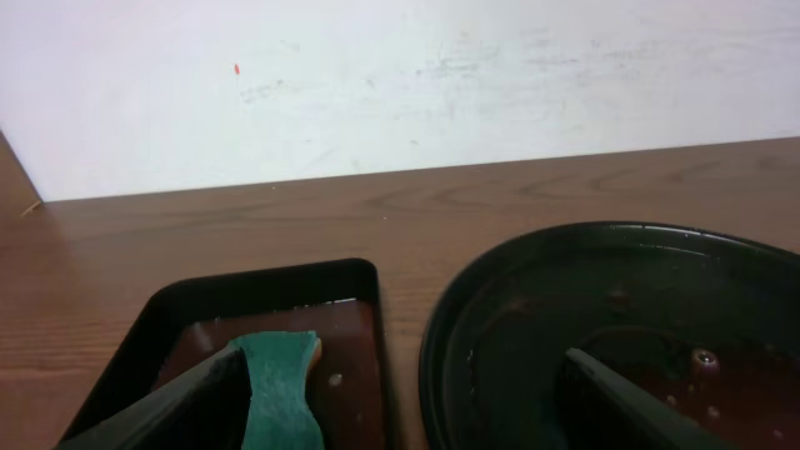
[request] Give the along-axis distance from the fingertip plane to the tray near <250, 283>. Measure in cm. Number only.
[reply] 22.2
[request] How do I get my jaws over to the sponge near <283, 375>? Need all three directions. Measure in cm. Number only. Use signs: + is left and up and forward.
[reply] [+7.9, -13.5, +12.6]
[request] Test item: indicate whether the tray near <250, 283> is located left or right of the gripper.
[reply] left
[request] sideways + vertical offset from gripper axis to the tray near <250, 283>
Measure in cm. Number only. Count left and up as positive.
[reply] [+13.2, -12.7]
